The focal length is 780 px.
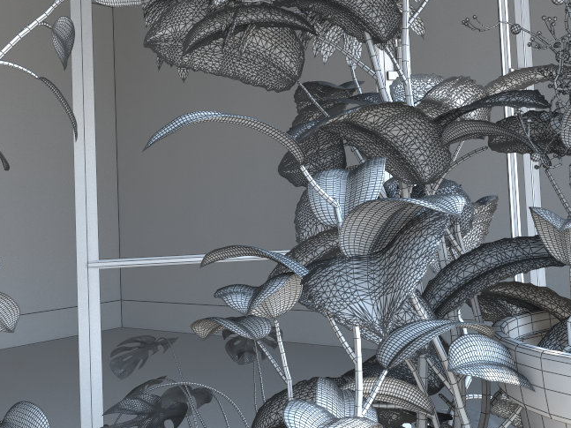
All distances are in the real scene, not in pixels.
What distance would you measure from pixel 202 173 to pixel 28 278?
6.91 feet

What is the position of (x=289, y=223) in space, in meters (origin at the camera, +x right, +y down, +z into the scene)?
(0.03, 0.09, 7.63)

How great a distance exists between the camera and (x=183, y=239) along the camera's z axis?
8525mm

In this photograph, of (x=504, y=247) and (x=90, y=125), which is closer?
(x=504, y=247)

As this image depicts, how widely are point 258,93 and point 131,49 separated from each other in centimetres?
201

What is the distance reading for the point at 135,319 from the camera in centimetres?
903

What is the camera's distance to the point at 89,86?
1.89 metres

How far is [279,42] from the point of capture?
1.46 m

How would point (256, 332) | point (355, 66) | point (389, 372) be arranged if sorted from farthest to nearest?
point (355, 66) → point (389, 372) → point (256, 332)

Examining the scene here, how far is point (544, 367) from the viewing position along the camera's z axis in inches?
36.2

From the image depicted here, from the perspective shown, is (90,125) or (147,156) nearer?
(90,125)

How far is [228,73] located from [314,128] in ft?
1.80

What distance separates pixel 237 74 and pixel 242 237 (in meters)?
6.51

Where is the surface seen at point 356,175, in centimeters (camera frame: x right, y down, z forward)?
(8, -4, 90)

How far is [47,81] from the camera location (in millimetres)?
1093

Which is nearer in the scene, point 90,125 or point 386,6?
point 386,6

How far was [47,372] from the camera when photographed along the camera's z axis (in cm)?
663

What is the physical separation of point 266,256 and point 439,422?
48 centimetres

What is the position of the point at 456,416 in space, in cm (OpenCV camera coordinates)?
(26, 31, 123)

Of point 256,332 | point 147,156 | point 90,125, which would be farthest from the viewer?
point 147,156

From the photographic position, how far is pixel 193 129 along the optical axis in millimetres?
8385

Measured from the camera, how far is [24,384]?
621 centimetres

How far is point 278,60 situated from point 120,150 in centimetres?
790
